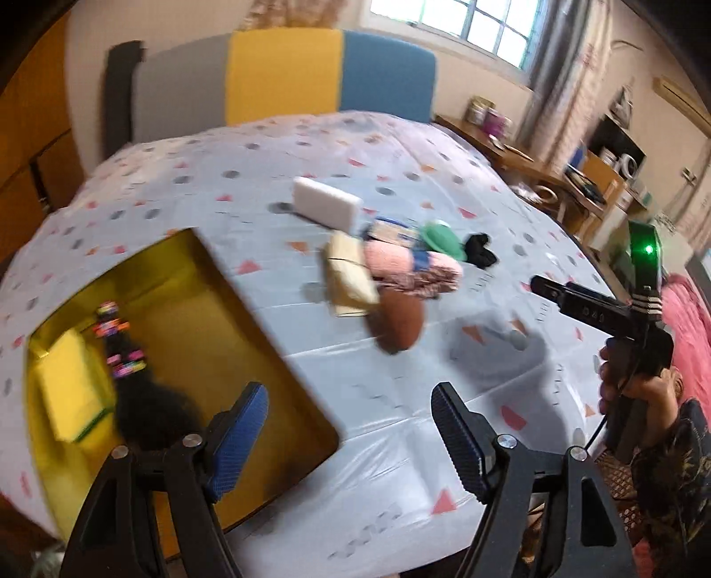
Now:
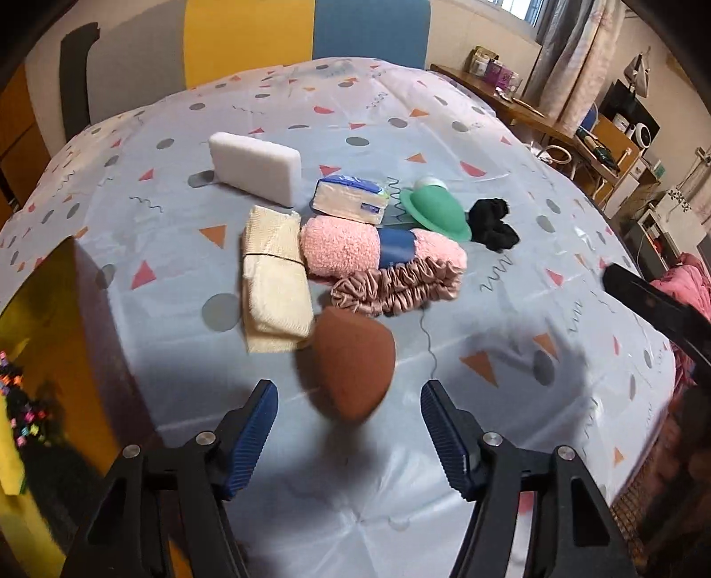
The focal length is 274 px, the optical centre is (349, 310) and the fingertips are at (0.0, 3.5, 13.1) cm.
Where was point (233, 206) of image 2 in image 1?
[308, 229]
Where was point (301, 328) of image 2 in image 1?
[371, 300]
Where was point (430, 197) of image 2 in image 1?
[439, 232]
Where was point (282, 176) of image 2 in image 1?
[346, 213]
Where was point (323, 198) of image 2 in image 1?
[377, 230]
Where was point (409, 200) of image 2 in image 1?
[425, 234]
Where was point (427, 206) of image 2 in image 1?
[437, 238]
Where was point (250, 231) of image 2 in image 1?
[333, 246]
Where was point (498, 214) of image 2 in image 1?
[483, 244]
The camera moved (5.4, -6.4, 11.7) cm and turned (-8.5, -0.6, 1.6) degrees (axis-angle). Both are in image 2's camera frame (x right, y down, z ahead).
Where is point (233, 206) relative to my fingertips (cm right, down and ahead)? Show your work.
In image 1: (308, 229)
Lens distortion: too large to triangulate
Depth by eye ≈ 22.9 cm
Right of the camera ≈ -11.0 cm
Down from the camera ≈ -9.9 cm
Offset = (right, down, depth) − fingertips = (-11.0, -9.9, 22.9) − (0.0, 3.5, 13.1) = (-11.0, -13.4, 9.8) cm
Between the fingers? no
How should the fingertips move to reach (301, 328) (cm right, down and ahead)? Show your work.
In image 1: (371, 300)
Lens distortion: small
With the camera's turn undone = (371, 300) rotated by (8.5, 0.6, -1.6) degrees = (373, 258)
Shift in x = 373 − 301 = 72 px
Pixels from centre = 373 − 349 = 24 px
Depth = (focal length × move right − pixels from centre × move ahead) ÷ shift = (274 × 5.4 − 24 × 11.7) ÷ 72 = (1479.6 − 280.8) ÷ 72 = 1198.8 ÷ 72 = 16.6 cm
Right of the camera = (x − centre x) × depth ÷ focal length = (301 − 349) × 16.6 ÷ 274 = -2.9 cm
Down from the camera = (y − centre y) × depth ÷ focal length = (328 − 310) × 16.6 ÷ 274 = 1.1 cm
Offset = (right, down, depth) − fingertips = (-2.9, 1.1, 16.6) − (0.0, 3.5, 13.1) = (-2.9, -2.4, 3.5) cm
Between the fingers? no
